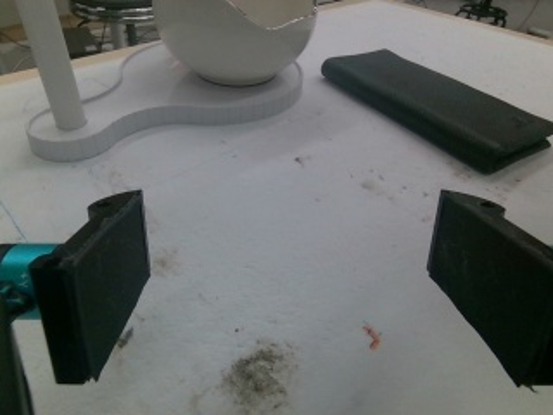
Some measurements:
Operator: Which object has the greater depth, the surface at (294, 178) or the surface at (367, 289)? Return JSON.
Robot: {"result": "surface at (294, 178)"}
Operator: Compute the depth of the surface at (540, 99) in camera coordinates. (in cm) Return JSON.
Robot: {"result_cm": 39.7}
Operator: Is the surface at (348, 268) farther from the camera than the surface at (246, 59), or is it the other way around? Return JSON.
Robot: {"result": "surface at (246, 59)"}
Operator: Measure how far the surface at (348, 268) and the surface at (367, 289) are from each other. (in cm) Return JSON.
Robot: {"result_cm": 1.5}
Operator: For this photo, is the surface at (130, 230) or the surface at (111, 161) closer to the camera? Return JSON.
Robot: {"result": "surface at (130, 230)"}
